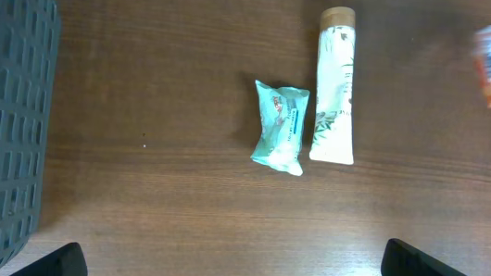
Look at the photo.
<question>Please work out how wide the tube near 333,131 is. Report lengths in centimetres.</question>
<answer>~4.5 centimetres</answer>
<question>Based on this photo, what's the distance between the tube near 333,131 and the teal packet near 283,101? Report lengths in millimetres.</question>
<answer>~77 millimetres</answer>
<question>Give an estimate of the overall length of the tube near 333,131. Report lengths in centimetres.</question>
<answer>~22.0 centimetres</answer>
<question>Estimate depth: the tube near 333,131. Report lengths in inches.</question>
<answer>~15.7 inches</answer>
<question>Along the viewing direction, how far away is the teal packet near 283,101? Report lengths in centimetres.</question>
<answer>~40.0 centimetres</answer>
